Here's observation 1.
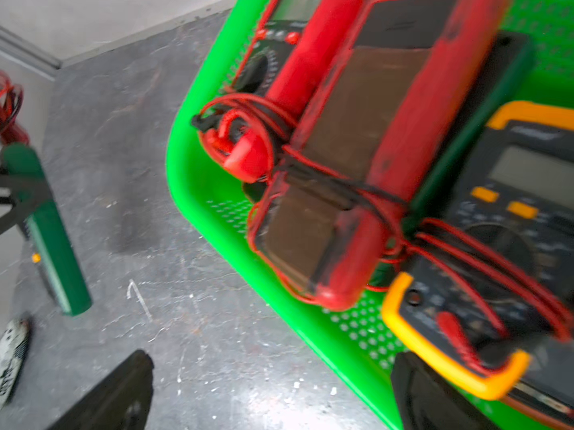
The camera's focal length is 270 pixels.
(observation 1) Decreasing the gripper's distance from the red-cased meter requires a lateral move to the right.
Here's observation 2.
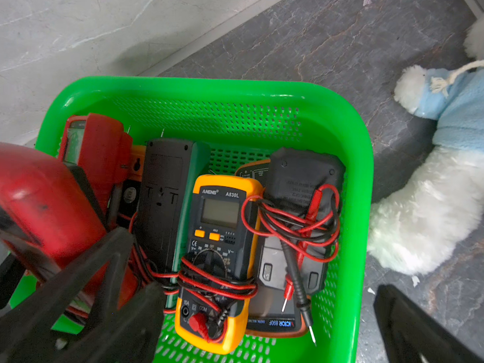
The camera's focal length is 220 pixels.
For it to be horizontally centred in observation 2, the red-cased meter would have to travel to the right.
